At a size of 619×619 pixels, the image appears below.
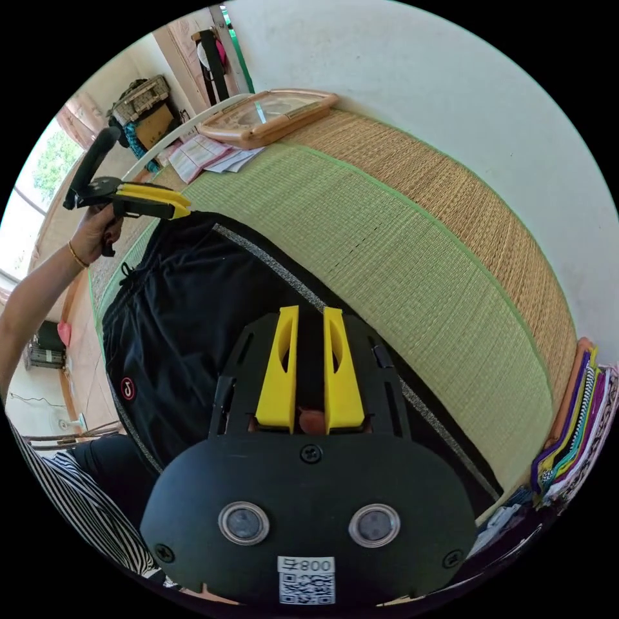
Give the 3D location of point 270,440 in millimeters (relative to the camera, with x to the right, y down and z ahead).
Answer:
(-12, 38, 47)

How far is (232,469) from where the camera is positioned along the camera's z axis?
3.9 cm

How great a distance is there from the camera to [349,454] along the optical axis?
1.72 inches

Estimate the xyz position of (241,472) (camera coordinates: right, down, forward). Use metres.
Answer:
(-0.020, 0.045, 0.038)

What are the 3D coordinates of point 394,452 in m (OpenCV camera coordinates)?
(0.025, 0.042, 0.043)

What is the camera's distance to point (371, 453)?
1.71 inches

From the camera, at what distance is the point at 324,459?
0.141 feet

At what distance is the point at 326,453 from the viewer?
44 millimetres

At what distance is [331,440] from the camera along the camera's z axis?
1.87 inches

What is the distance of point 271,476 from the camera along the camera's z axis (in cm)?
3.8

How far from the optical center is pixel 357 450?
0.044 meters

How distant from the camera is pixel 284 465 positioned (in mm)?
41
